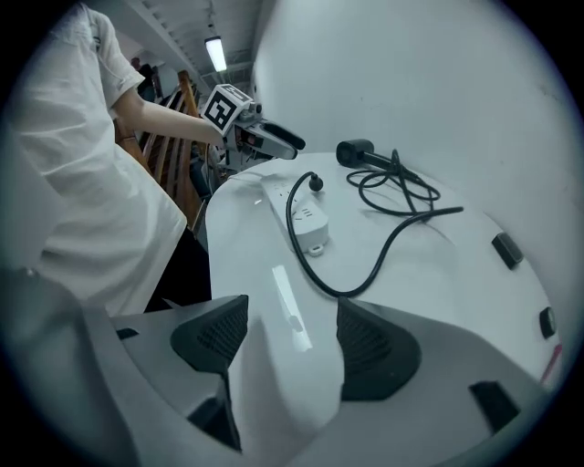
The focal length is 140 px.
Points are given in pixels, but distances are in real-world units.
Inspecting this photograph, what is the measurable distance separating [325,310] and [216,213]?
0.255m

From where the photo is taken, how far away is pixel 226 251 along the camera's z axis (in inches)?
7.05

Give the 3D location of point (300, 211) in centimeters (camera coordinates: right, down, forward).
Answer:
(1.0, -2.5, 16.9)

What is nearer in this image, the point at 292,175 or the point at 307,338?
the point at 307,338

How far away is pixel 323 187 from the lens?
27.8 cm

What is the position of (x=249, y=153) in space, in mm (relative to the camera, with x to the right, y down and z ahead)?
(-90, -162, 258)

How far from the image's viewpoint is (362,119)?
0.428 meters

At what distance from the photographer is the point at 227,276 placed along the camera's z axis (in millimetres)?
148

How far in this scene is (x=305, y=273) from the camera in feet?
0.466

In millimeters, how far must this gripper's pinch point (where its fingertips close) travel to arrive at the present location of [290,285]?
28

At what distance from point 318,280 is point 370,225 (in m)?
0.115

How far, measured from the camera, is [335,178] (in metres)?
0.306

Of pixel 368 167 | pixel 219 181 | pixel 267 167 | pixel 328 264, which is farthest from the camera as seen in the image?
pixel 219 181

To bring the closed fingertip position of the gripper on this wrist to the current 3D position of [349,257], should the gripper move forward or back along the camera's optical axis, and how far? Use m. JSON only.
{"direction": "forward", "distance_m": 0.041}

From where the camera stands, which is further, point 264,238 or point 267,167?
point 267,167

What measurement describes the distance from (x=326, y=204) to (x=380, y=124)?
0.444m

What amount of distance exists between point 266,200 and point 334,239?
0.522 ft

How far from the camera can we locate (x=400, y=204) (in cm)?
20.4

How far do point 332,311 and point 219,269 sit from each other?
0.137 metres

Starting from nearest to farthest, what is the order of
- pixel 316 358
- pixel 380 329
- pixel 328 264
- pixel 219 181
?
pixel 380 329 → pixel 316 358 → pixel 328 264 → pixel 219 181

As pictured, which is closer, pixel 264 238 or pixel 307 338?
pixel 307 338

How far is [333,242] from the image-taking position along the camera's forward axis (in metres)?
0.168

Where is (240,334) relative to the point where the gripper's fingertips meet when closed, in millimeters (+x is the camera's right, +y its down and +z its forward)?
(-29, 18, -28)

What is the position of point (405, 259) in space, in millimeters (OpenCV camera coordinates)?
(129, 32, 130)

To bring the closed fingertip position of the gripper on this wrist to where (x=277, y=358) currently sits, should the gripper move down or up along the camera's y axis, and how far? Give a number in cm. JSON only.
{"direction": "down", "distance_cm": 4.8}

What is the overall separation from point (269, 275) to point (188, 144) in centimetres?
268.1

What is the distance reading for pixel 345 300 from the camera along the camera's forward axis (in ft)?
0.239
